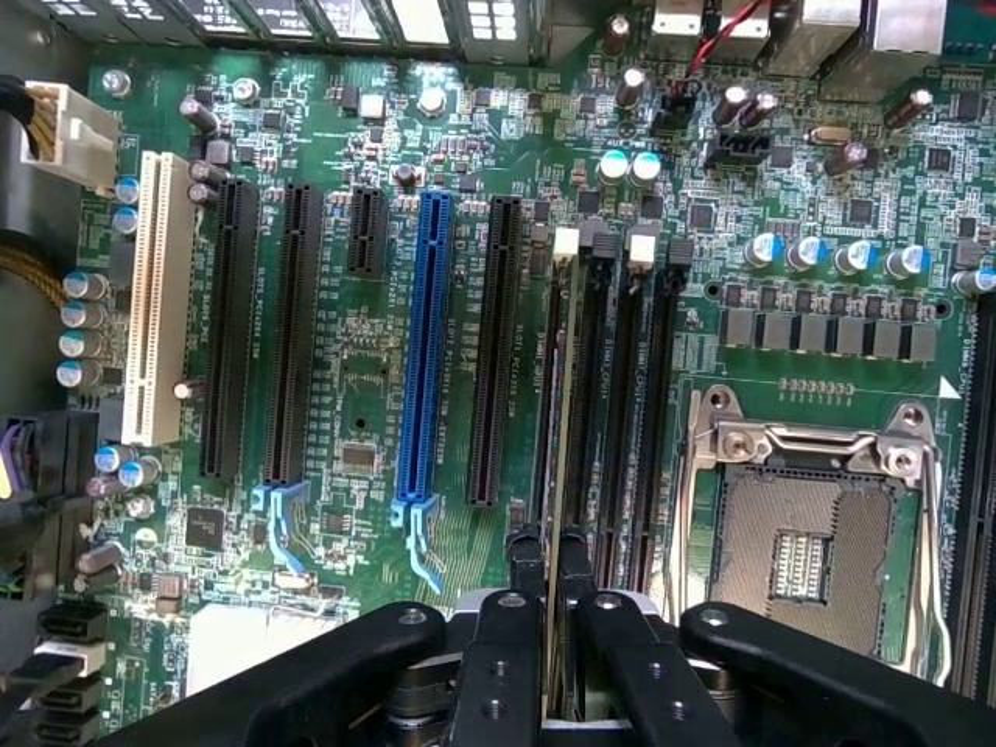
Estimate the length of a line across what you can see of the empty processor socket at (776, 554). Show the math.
Physical size ≈ 4.7 cm
Endpoints: (720, 548), (879, 567)
Size in pixels = √((879 - 720)² + (567 - 548)²) = 160 px
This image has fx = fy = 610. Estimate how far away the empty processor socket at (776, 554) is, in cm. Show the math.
Depth = focal length × physical size / size in pixels = 610 × 4.7 / 160 = 17.9 cm
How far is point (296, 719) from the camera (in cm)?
7.8
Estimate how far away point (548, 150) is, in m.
0.18
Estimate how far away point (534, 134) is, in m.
0.18
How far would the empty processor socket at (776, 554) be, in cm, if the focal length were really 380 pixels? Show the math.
Depth = focal length × physical size / size in pixels = 380 × 4.7 / 160 = 11.2 cm
